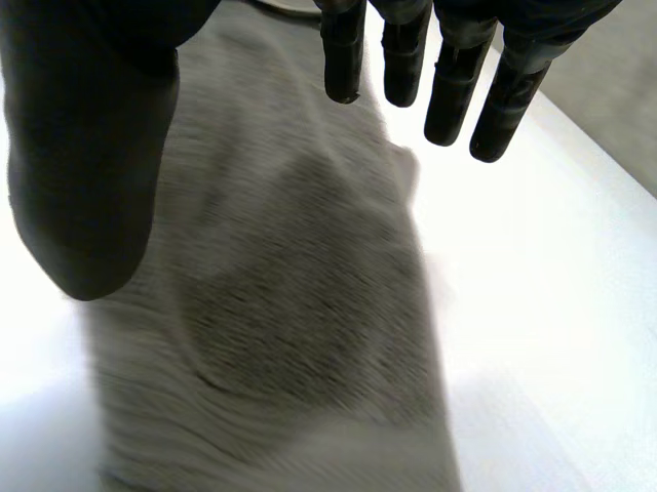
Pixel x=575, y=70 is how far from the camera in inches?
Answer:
25.3
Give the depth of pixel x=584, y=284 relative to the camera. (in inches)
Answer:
16.5
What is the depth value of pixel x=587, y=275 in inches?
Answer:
16.8
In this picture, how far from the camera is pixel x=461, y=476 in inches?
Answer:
11.0
